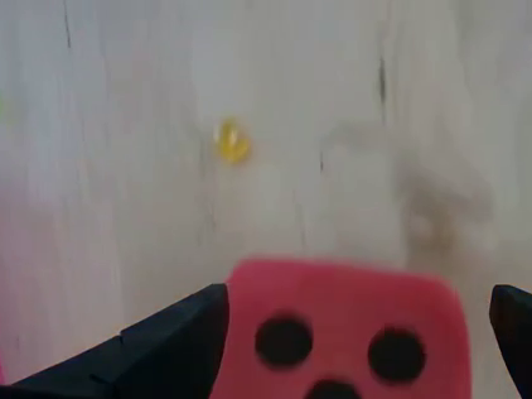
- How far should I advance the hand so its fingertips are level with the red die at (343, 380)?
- 7.0 cm.
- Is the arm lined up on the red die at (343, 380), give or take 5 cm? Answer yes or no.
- No.
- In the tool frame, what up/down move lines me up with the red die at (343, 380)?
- Down: 8.5 cm.
